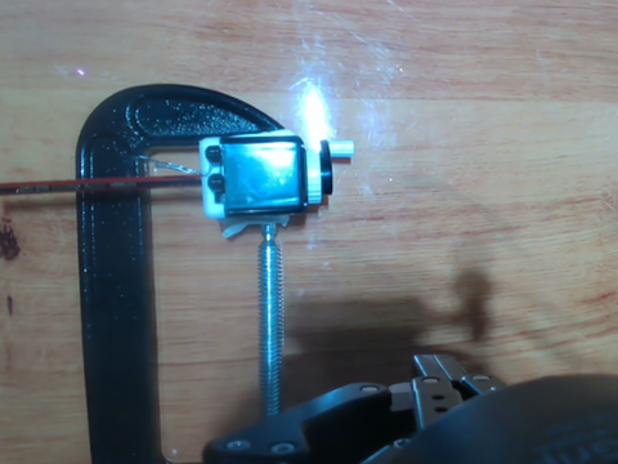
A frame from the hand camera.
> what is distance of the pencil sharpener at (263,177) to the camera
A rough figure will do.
33 centimeters
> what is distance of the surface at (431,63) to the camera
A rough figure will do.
40 centimeters
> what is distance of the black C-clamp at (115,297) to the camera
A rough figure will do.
40 centimeters
